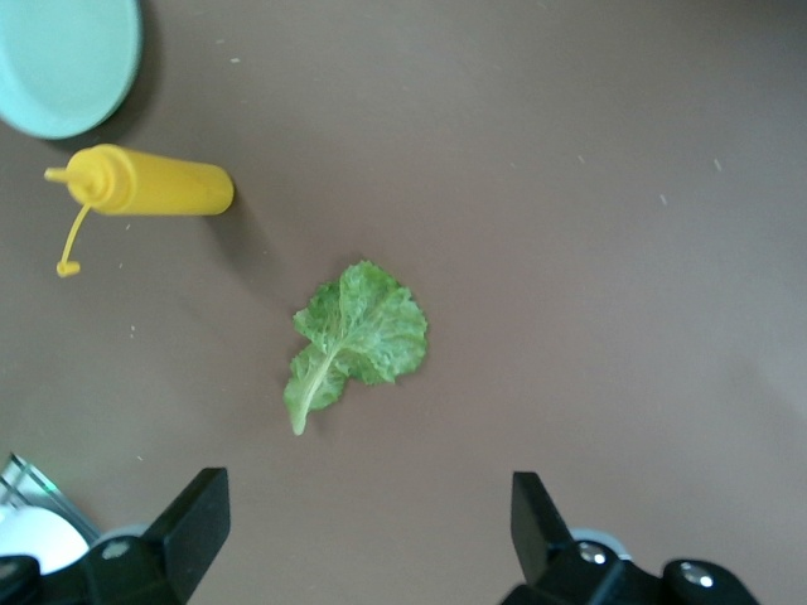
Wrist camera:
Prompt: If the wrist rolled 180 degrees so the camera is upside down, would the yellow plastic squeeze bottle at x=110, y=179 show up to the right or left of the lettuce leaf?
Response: right

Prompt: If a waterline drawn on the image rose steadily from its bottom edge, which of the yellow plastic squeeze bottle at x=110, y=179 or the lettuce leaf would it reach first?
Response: the lettuce leaf

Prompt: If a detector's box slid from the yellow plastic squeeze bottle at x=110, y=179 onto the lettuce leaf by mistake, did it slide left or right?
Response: right

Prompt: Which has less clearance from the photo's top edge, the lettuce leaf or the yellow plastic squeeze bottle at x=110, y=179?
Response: the yellow plastic squeeze bottle

